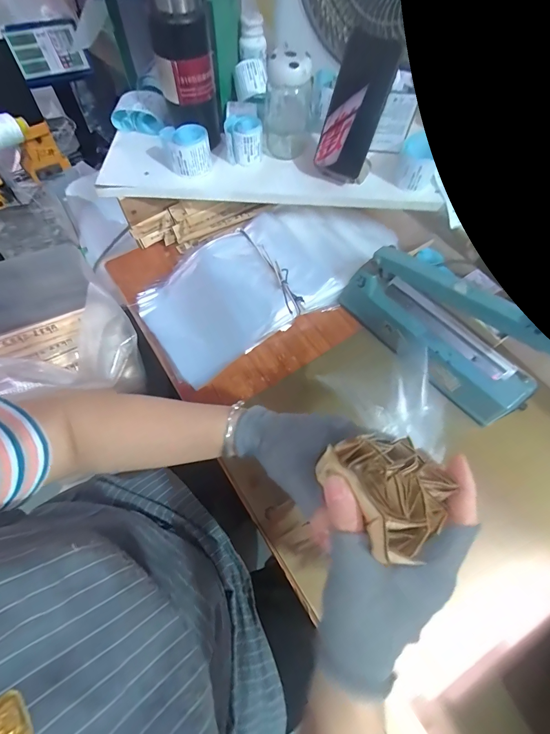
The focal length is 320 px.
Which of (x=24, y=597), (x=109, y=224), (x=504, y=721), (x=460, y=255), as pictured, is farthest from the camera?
(x=109, y=224)

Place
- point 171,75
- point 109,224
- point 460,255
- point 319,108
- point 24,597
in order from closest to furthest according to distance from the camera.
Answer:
point 24,597 < point 171,75 < point 460,255 < point 319,108 < point 109,224

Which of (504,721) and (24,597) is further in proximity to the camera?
(504,721)

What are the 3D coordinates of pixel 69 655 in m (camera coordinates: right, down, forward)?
(-0.113, 0.158, 0.178)

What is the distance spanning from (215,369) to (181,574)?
0.909 ft

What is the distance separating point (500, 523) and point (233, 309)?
1.775ft

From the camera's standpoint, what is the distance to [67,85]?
1.115 m

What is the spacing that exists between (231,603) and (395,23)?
0.889m

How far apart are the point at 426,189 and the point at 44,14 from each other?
4.927ft

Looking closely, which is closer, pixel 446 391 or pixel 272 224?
pixel 446 391

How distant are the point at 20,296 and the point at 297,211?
0.497 metres

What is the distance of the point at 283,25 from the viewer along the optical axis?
0.601 metres

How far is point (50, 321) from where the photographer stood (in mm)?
573

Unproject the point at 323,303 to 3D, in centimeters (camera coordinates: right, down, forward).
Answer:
(8.3, -10.9, 55.7)

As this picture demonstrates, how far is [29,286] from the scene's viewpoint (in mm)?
526

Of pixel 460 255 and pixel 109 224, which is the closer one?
pixel 460 255

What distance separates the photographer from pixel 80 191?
0.966 metres

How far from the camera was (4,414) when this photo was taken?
0.815 ft

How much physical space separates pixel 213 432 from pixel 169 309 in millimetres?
318

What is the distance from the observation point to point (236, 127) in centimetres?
52.1

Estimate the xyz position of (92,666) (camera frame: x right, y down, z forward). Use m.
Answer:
(-0.102, 0.168, 0.182)

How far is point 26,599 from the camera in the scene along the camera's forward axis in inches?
6.61

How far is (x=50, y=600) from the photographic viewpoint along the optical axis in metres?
0.179
